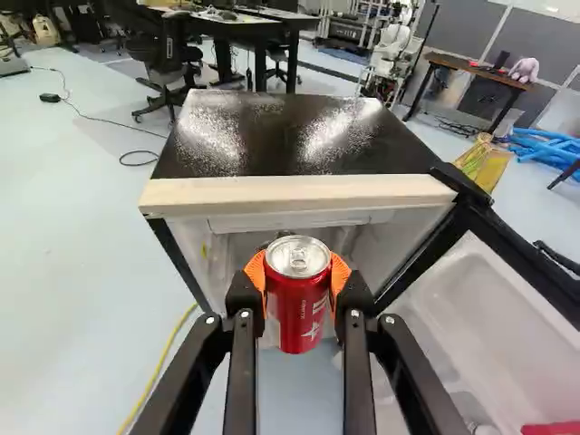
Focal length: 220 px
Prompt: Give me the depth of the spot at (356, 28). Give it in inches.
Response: 168.8

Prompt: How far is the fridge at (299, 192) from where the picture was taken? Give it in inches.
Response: 11.2

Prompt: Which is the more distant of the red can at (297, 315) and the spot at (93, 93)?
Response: spot at (93, 93)

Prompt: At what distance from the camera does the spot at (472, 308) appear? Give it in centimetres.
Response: 33.2

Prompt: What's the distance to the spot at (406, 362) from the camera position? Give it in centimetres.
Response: 9.9

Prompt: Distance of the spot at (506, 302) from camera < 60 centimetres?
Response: yes

